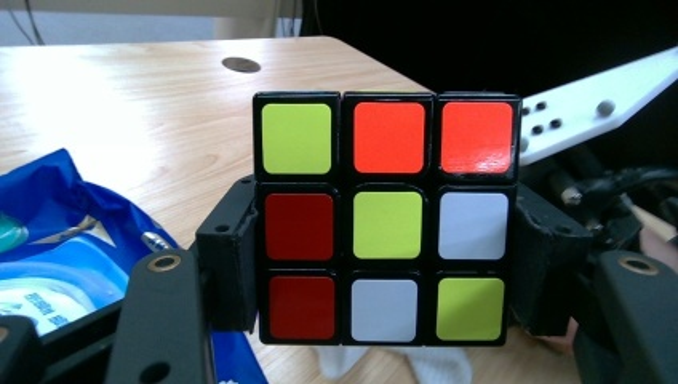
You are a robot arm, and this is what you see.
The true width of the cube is 5.9 centimeters.
